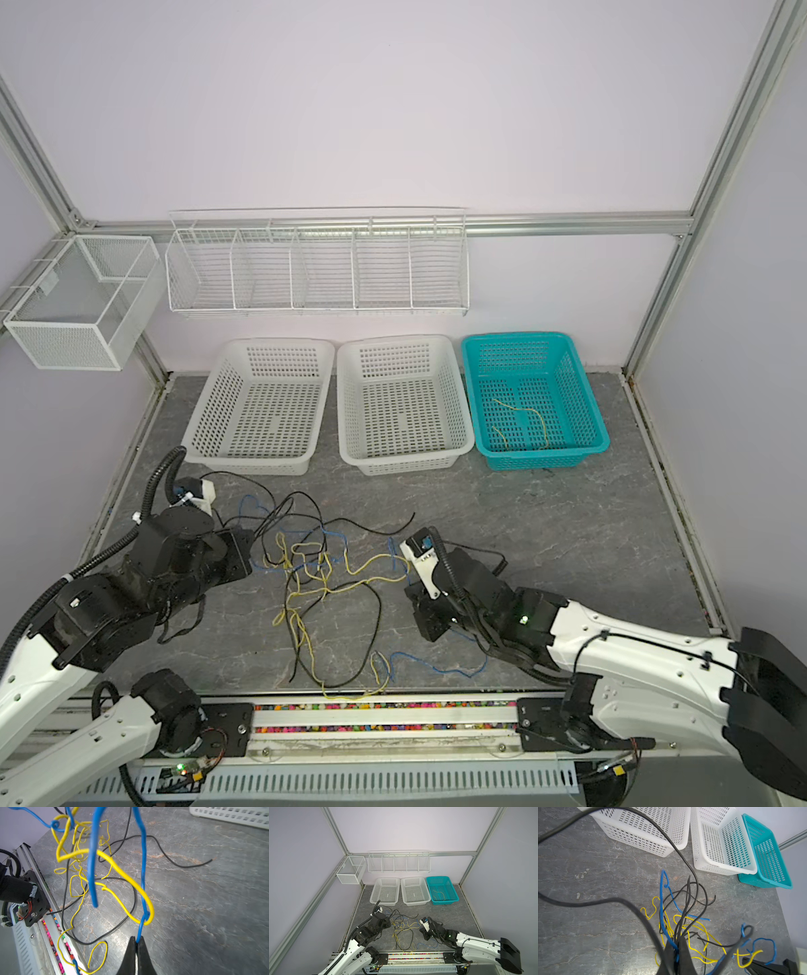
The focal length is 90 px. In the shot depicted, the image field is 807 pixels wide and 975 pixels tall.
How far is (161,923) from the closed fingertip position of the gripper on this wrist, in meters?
0.097

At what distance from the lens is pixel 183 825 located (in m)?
0.242

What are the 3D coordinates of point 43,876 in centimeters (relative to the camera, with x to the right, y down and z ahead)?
(-31.4, -3.7, 32.0)

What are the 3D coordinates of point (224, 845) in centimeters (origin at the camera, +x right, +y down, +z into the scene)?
(18.6, -8.5, 19.8)

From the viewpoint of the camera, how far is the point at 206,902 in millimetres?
170

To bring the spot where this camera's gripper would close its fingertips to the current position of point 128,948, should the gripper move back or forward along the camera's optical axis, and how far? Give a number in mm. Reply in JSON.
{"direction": "back", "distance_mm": 20}

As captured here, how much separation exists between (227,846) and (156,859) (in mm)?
143

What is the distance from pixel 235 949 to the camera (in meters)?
0.140

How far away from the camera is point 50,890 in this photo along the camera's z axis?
11.33 inches

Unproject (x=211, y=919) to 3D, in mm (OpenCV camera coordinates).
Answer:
(128, 51, 160)

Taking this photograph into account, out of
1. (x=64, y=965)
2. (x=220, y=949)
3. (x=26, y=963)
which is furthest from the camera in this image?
(x=26, y=963)

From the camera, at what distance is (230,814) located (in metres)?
0.189

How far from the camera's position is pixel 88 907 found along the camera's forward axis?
23.0cm

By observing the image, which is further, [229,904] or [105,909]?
[105,909]

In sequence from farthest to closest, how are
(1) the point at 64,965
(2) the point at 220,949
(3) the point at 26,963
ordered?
(3) the point at 26,963
(1) the point at 64,965
(2) the point at 220,949

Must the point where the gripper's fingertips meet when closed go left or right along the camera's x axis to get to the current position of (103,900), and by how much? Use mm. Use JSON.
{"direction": "left", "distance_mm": 77}

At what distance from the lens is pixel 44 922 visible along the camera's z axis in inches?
10.13

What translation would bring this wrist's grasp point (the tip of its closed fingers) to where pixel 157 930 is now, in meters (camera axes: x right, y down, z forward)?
(0.042, 0.023, 0.081)

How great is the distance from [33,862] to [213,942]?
0.588m

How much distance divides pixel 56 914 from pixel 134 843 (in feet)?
0.913

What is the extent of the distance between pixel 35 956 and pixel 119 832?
1.221 ft

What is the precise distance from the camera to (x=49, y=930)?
0.239m

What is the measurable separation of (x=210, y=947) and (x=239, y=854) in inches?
6.93

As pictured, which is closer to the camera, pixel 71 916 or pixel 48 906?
pixel 71 916

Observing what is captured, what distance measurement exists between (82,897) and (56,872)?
0.517 feet

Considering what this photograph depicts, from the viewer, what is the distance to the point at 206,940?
0.152 meters

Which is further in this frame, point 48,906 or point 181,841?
point 48,906
